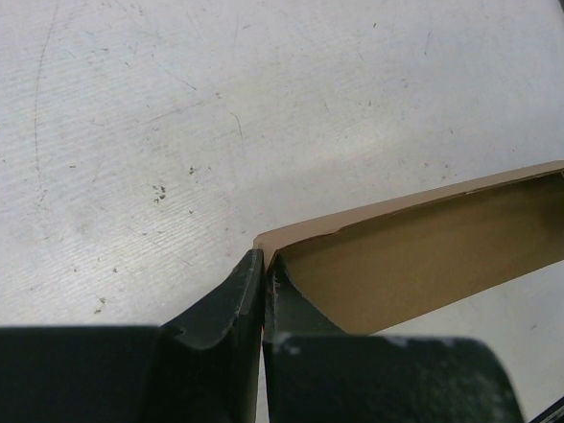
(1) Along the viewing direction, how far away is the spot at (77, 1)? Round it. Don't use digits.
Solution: Twenty-six centimetres
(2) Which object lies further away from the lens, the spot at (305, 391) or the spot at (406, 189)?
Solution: The spot at (406, 189)
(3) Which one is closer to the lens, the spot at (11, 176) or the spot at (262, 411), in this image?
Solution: The spot at (262, 411)
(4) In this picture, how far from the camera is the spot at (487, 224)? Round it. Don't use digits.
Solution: Twenty centimetres
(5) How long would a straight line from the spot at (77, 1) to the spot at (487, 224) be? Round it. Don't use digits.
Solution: Thirty centimetres
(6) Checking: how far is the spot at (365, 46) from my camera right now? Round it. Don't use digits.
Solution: Thirty centimetres
